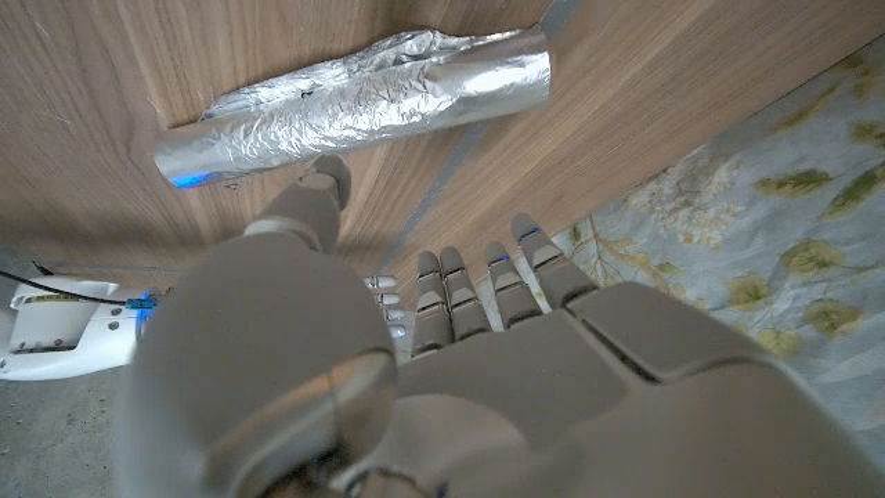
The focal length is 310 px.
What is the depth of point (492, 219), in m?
0.454
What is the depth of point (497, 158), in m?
0.333
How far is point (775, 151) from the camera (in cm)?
28.3
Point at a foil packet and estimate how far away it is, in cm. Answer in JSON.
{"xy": [362, 101], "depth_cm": 21.5}
